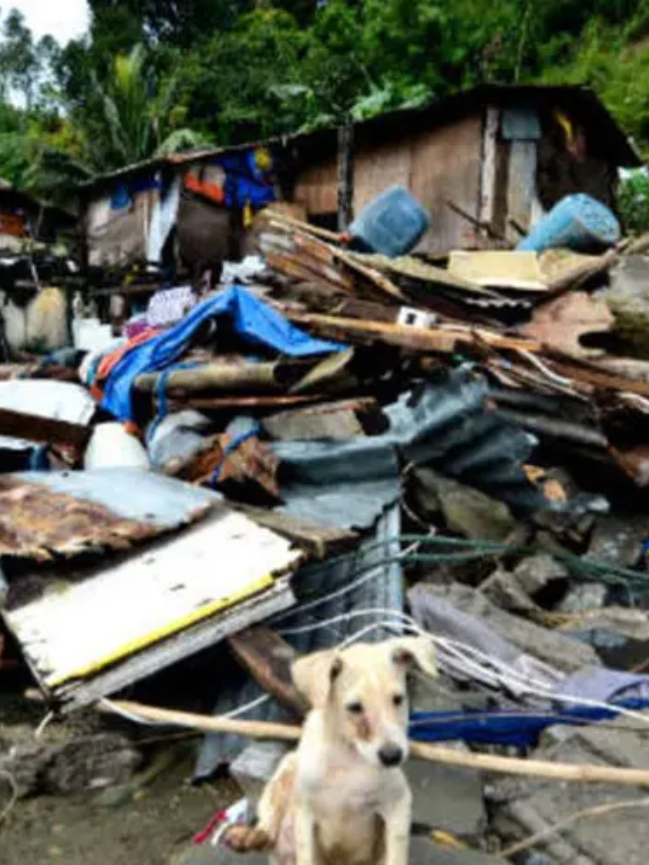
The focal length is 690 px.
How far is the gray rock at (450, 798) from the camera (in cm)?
238.2
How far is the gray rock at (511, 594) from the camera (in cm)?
408.6
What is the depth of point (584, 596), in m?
4.39
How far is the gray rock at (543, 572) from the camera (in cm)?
434.0
